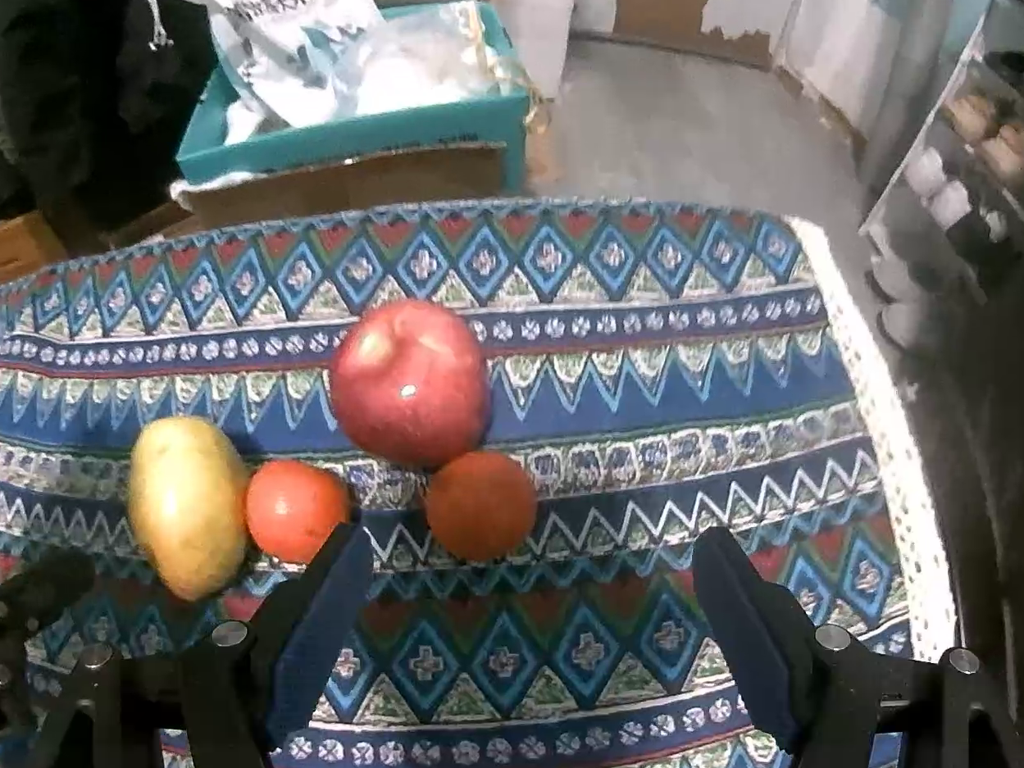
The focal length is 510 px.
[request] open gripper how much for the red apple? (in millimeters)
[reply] 66mm
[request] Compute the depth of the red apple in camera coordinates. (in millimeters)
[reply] 189mm
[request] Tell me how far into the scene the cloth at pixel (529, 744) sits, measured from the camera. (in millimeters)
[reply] 179mm
